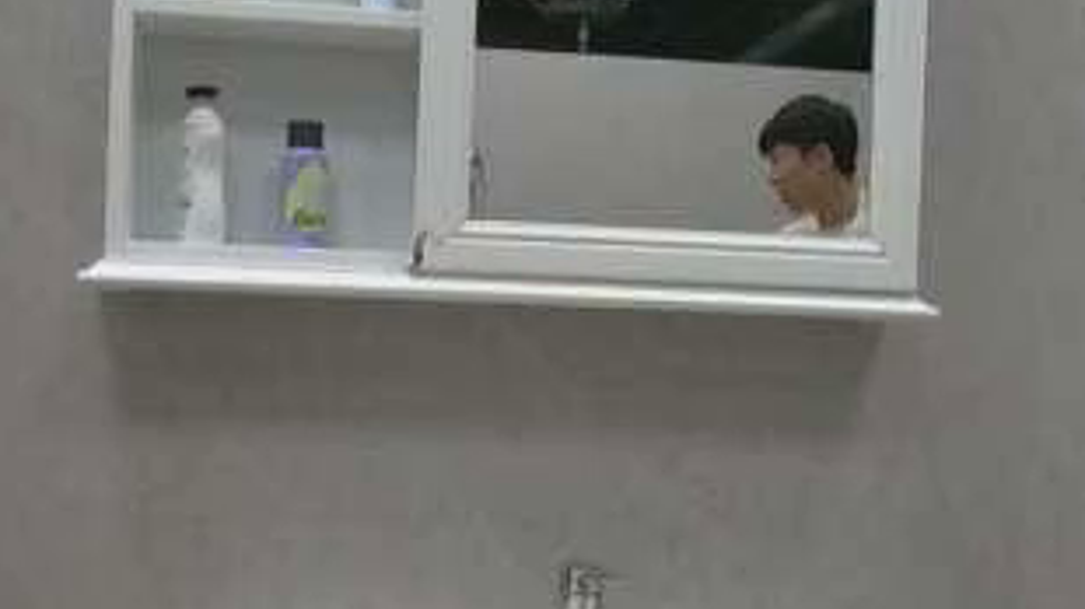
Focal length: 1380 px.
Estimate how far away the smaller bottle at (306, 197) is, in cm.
128.1
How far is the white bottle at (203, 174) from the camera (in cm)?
125.8
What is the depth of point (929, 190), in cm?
140.6
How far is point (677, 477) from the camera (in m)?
1.386
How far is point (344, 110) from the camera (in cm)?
133.1
